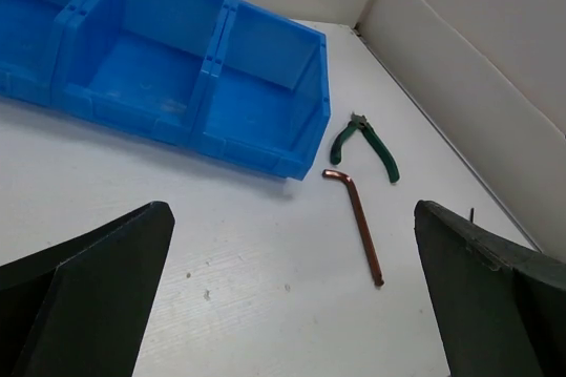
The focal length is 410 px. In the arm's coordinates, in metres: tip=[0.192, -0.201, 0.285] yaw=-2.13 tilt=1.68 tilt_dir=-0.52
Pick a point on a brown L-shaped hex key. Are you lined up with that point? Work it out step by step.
Brown L-shaped hex key: at (330, 173)
Where the gripper would land if lowered straight down: below the image
Error right in the image ≈ 0.161 m
Error up in the image ≈ 0.319 m
Image right, in the arm's axes = (cos(yaw), sin(yaw)) = (cos(-2.13), sin(-2.13)) = (-0.531, -0.848)
Image up, in the arm's axes = (-sin(yaw), cos(yaw)) = (0.848, -0.531)
Move = error right × image right + error up × image up = 0.161 × (-0.531, -0.848) + 0.319 × (0.848, -0.531) = (0.185, -0.306) m
Target = tip + move = (0.192, -0.201) + (0.185, -0.306) = (0.377, -0.507) m
Length of the move = √(0.185² + (-0.306)²) = 0.358 m
Lined up (within 0.02 m)? 0.358 ≥ 0.02, so no
